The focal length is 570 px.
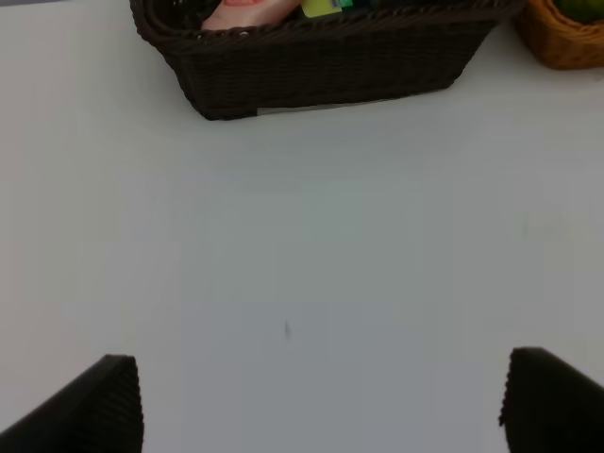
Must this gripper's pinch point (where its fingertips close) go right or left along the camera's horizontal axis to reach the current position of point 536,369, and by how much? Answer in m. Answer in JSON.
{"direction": "right", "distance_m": 0.039}

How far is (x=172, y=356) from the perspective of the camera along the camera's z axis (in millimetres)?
373

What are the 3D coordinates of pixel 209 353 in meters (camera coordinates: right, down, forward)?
(-0.063, 0.081, 0.375)

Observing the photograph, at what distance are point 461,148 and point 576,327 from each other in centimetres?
16.8

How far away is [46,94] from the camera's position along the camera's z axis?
48.8cm

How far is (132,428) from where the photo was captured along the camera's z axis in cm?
11.6

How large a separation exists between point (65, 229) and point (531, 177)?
0.364 metres

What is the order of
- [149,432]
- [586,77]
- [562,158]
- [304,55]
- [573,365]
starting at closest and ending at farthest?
[149,432], [573,365], [304,55], [562,158], [586,77]

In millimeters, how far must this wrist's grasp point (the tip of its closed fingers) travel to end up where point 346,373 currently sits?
258

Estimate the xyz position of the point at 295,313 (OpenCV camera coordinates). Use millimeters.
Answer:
(-8, 58, 393)

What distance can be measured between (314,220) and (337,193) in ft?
0.103

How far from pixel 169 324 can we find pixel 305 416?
10.9cm

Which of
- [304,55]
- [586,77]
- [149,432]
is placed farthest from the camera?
[586,77]

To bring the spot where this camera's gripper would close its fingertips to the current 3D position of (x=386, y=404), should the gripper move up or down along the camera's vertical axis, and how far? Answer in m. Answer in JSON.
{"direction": "down", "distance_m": 0.080}

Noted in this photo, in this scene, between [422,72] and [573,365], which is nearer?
[573,365]

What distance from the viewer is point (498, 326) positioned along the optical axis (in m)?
0.395

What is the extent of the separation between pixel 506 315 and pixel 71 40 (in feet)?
1.445

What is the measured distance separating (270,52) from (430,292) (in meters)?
0.208

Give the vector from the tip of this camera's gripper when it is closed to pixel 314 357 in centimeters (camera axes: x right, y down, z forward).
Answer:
(0.2, 5.4, 25.3)

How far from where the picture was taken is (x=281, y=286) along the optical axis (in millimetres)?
404

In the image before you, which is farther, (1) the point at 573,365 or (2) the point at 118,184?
(2) the point at 118,184

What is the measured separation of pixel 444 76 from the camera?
496mm

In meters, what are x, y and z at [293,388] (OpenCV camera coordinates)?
(-0.009, 0.101, 0.365)

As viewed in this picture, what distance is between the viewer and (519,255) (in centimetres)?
42.7

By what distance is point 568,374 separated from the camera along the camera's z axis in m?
0.104

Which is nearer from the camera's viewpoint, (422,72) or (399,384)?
(399,384)

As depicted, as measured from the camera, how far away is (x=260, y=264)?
0.412 m
